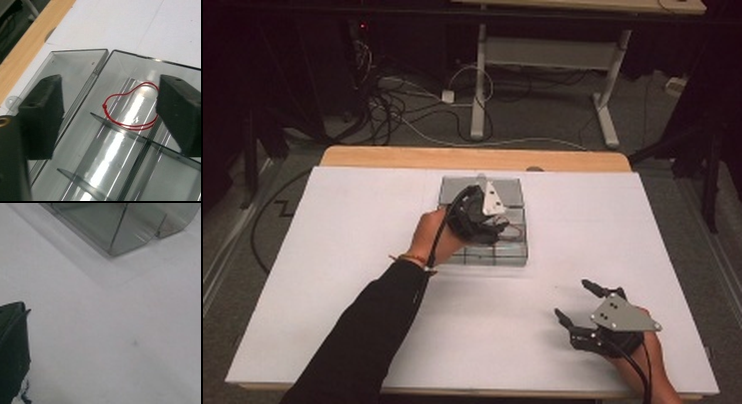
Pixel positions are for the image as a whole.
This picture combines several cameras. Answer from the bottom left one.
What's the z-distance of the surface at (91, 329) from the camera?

approx. 164 millimetres

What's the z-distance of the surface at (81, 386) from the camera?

approx. 138 millimetres

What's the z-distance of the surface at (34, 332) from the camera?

approx. 152 millimetres

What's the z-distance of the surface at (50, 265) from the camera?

approx. 192 millimetres

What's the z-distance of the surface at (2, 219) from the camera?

approx. 213 millimetres

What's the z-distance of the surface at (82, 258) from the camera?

approx. 208 millimetres

